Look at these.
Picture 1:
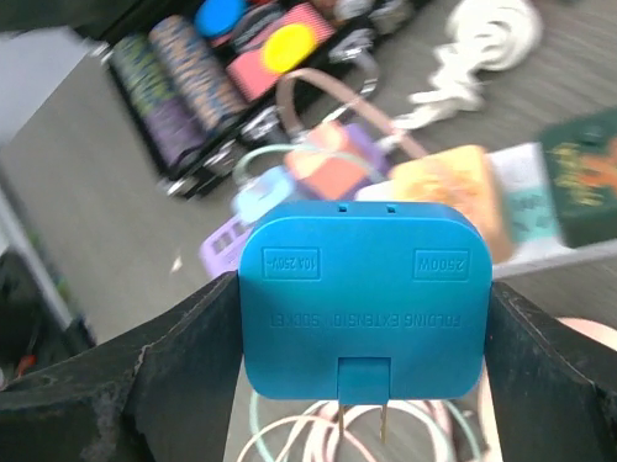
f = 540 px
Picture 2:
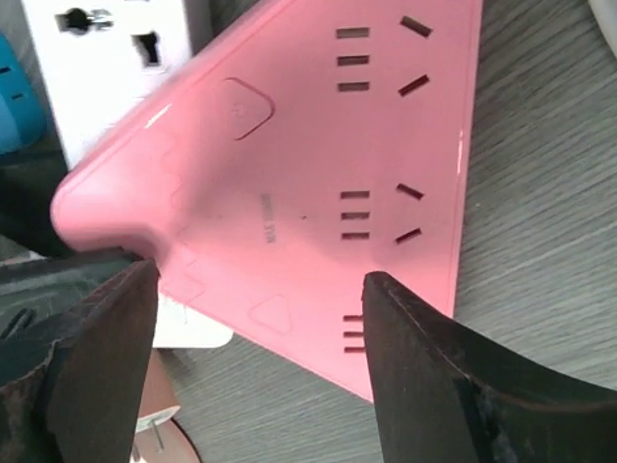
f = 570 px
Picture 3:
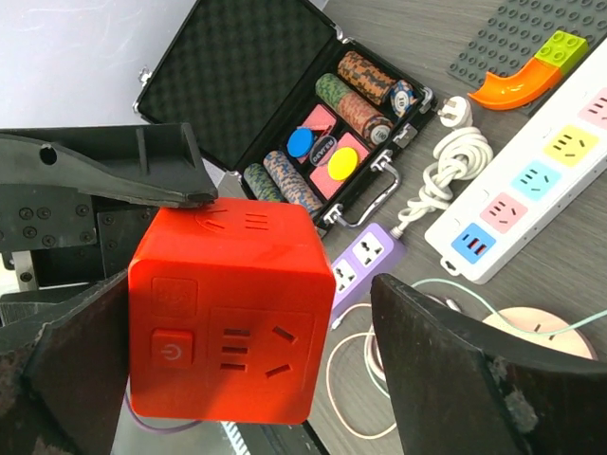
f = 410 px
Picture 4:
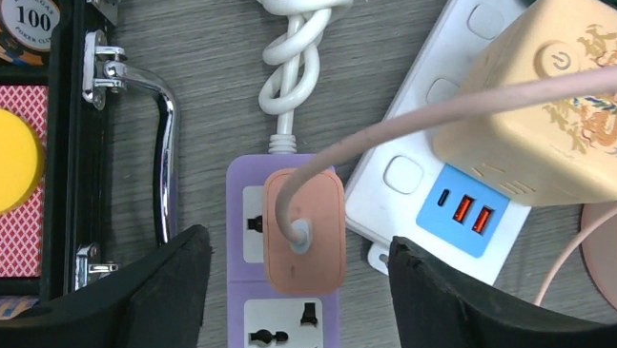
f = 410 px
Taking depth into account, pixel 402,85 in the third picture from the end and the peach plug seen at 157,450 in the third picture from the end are 26.5 cm apart.
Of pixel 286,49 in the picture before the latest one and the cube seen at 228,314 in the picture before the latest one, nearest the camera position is the cube seen at 228,314 in the picture before the latest one.
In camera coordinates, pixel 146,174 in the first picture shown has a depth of 54.1 cm.
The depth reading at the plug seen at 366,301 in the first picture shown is 13.6 cm.
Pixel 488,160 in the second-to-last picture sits 47.4 cm from the camera.
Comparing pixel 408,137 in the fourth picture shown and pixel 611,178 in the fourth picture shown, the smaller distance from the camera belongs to pixel 611,178 in the fourth picture shown.
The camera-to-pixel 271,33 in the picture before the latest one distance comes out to 63.7 cm.
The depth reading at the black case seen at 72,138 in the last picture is 17.5 cm.
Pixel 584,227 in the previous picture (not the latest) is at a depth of 41.3 cm.
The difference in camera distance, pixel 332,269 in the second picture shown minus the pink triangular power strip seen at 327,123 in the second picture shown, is 2.3 cm.
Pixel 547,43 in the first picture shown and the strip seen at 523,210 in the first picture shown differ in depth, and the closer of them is the strip seen at 523,210 in the first picture shown.
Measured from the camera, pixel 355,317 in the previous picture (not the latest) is 54.8 cm away.
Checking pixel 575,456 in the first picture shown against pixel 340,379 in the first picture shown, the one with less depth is pixel 575,456 in the first picture shown.
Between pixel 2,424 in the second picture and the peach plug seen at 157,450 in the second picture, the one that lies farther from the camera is the peach plug seen at 157,450 in the second picture.
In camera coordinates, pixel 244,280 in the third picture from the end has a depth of 16.7 cm.
